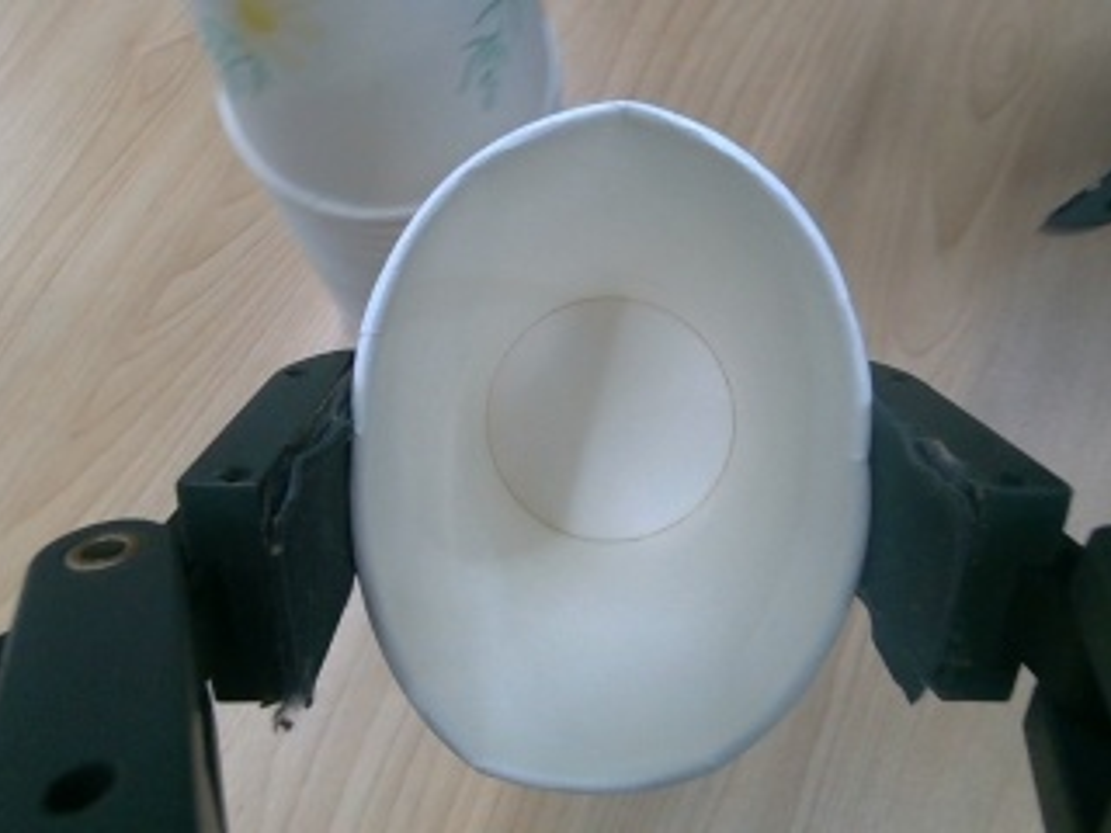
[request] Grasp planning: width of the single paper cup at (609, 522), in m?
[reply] About 0.061 metres, judging by the image.
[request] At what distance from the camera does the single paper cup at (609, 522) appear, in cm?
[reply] It's about 11.2 centimetres away.
